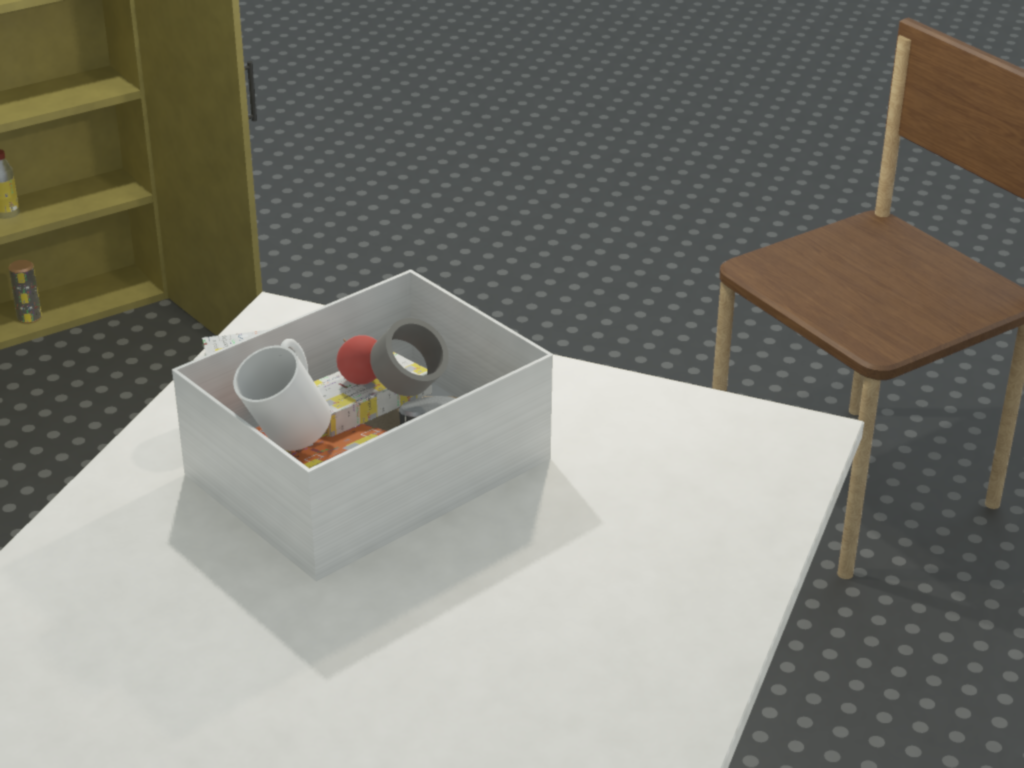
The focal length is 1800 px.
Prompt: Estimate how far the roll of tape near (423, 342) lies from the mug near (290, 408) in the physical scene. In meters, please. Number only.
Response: 0.24

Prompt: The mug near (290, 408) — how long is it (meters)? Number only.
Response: 0.14

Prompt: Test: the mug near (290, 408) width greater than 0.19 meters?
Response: Nope.

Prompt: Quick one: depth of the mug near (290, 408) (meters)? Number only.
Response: 2.26

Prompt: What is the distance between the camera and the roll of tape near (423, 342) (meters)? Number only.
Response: 2.41

